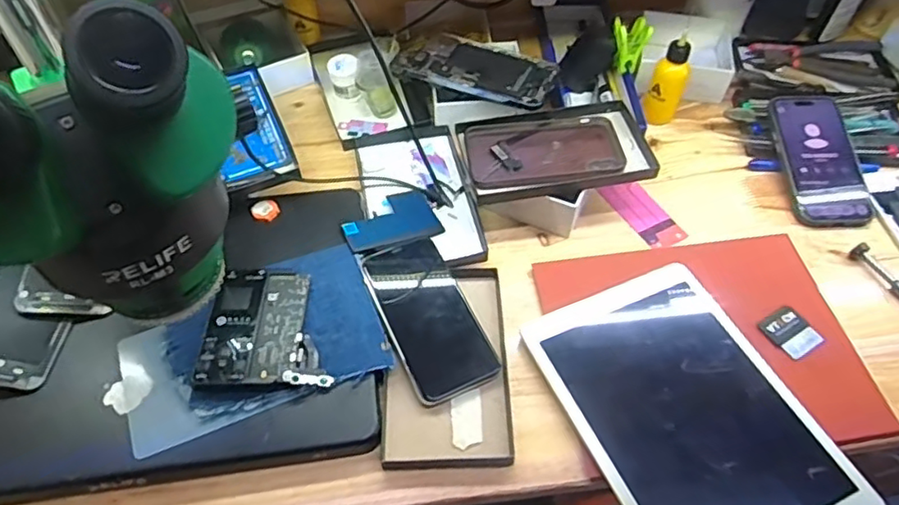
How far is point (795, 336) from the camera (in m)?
0.522
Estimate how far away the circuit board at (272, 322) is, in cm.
50.4
